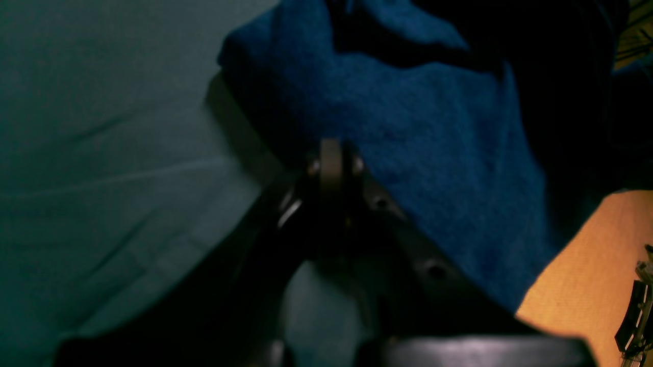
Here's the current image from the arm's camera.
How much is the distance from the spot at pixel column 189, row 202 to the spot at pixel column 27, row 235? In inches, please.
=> about 2.5 in
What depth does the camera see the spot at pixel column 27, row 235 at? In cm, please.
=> about 11.3 cm
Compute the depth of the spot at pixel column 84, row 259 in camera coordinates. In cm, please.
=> about 11.7 cm
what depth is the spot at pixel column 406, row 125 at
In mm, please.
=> about 140 mm
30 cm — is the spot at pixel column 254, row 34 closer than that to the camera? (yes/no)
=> yes
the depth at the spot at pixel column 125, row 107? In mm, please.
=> about 130 mm
